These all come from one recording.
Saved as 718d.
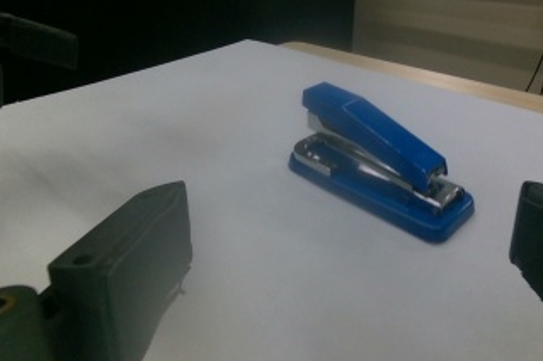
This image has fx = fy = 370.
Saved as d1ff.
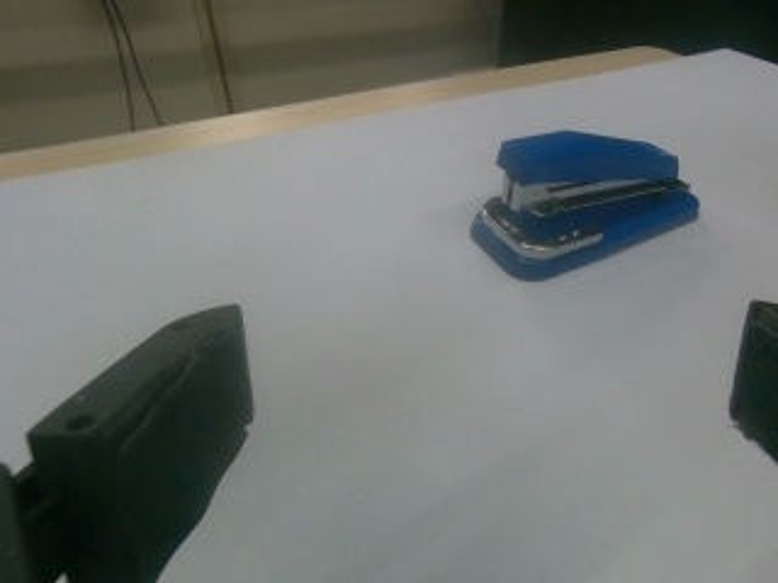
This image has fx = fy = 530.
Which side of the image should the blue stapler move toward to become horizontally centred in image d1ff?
left
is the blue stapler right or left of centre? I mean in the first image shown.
right
